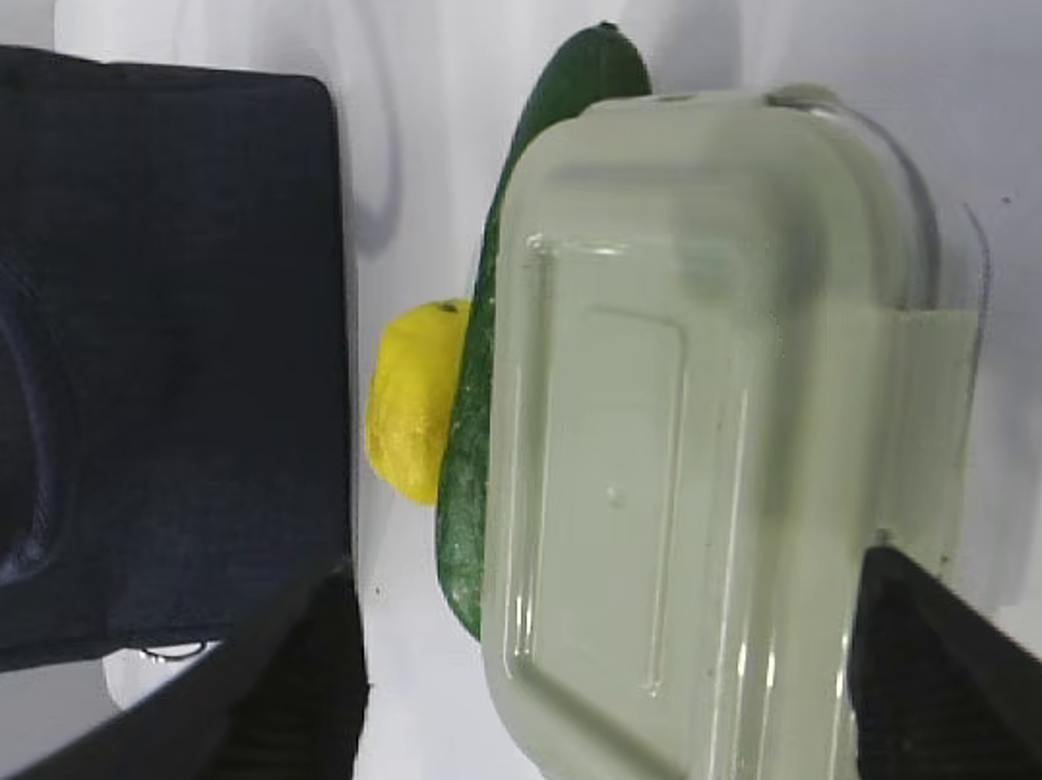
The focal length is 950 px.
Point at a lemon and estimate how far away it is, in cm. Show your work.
Position in the image: (423, 343)
Edges: (395, 489), (428, 304)
Span in the image = √((428 − 395)² + (489 − 304)²) = 188 px
Physical span ≈ 5.9 cm
Depth = focal length × physical span ÷ span in the image = 950 × 5.9 ÷ 188 = 29.8 cm
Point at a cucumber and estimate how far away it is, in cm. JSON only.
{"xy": [595, 68], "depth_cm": 23.2}
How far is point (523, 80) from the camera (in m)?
0.29
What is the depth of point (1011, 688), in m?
0.09
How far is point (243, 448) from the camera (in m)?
0.37
